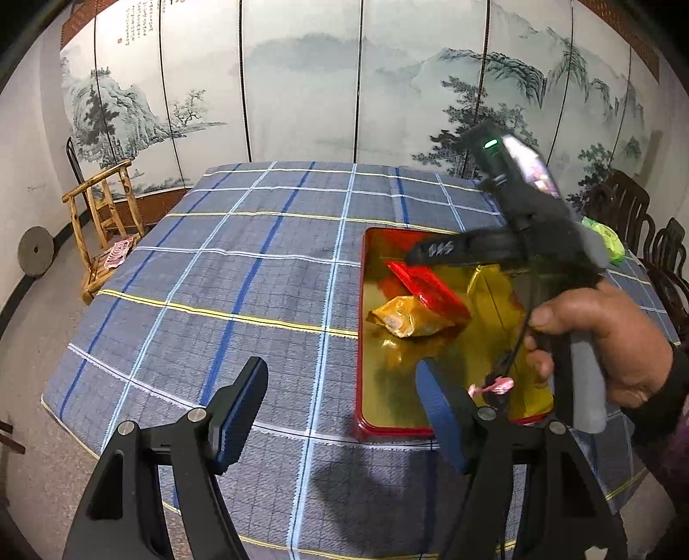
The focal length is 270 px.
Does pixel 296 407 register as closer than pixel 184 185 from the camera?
Yes

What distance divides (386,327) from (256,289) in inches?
6.49

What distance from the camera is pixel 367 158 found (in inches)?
42.71

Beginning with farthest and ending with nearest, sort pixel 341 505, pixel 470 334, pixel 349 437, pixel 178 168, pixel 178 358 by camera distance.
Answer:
pixel 178 168 > pixel 470 334 > pixel 178 358 > pixel 349 437 > pixel 341 505

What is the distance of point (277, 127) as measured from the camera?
1002mm

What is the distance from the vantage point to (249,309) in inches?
11.52

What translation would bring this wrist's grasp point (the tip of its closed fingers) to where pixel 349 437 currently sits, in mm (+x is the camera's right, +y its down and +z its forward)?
(5, 87, 71)

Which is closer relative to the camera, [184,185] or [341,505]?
[341,505]

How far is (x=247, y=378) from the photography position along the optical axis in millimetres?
94

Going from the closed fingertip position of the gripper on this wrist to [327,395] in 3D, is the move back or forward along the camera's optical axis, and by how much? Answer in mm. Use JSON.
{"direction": "forward", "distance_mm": 97}

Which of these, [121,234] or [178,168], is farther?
[178,168]

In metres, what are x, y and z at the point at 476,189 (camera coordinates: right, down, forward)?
(0.336, -0.258, 0.570)

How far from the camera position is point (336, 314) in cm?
29.2

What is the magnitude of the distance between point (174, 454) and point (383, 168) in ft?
2.219

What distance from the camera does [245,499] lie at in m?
0.155

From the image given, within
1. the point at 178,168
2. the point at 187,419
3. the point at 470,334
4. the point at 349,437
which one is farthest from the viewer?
the point at 178,168

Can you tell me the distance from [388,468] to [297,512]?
0.083 metres

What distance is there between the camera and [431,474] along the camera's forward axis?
17.5 cm

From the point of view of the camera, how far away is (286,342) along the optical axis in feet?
0.869

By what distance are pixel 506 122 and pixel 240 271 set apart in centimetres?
123.4

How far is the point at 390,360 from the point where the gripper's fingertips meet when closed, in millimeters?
137

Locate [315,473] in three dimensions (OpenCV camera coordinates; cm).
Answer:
(-2.2, 14.6, 17.8)

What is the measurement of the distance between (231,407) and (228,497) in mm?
160

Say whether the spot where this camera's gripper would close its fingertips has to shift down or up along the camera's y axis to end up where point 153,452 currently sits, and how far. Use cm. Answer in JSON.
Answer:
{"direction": "down", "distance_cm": 1.7}

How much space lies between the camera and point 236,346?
10.15 inches

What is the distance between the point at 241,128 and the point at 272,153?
202 millimetres

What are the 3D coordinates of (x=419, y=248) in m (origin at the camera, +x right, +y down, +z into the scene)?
(0.056, -0.033, 0.189)
